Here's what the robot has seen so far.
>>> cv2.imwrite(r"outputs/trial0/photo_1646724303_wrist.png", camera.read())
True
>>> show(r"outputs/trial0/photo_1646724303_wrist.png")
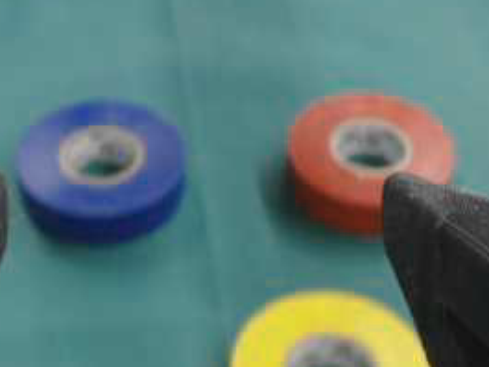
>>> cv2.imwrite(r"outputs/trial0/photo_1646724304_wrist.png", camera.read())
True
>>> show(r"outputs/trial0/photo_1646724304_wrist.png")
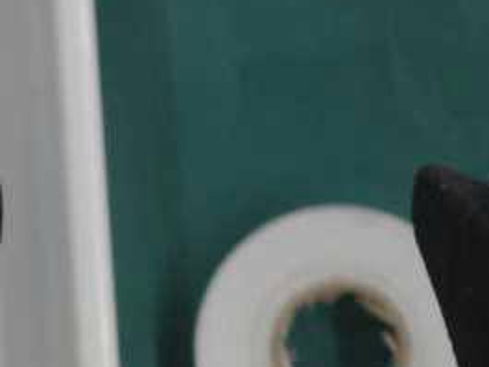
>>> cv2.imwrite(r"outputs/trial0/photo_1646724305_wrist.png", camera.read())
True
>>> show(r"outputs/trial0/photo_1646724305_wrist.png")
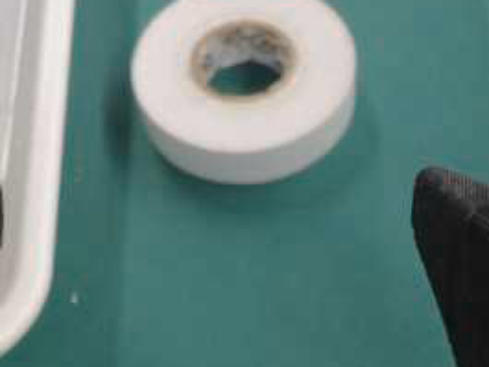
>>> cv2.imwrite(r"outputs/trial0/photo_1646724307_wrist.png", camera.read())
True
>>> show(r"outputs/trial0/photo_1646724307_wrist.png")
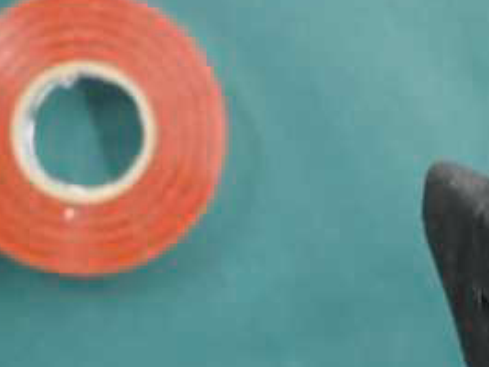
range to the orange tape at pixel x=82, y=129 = 12.7 inches
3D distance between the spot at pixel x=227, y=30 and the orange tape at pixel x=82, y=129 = 2.0 inches
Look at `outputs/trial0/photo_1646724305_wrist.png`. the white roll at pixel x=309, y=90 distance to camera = 15.2 inches
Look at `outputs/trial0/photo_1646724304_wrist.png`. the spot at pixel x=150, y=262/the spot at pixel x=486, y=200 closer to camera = the spot at pixel x=486, y=200
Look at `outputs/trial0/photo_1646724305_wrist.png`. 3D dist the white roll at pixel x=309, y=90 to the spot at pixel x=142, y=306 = 3.5 inches
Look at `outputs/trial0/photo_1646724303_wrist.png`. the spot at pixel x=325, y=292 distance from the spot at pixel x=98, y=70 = 6.9 inches
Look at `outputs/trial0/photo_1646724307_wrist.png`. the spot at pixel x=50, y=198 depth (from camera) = 12.2 inches
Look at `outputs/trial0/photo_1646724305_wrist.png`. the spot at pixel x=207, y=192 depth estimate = 15.4 inches
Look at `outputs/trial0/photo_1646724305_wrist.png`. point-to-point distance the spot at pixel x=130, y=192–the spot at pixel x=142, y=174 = 0.3 inches
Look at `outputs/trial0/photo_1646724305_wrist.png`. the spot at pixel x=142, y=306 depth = 14.4 inches
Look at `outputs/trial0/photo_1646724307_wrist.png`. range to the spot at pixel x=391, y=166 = 13.1 inches
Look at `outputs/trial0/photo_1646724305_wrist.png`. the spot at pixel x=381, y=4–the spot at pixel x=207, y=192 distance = 4.0 inches
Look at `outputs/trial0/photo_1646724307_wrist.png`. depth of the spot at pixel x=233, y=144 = 13.0 inches
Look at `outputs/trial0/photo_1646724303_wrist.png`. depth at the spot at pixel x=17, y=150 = 21.2 inches
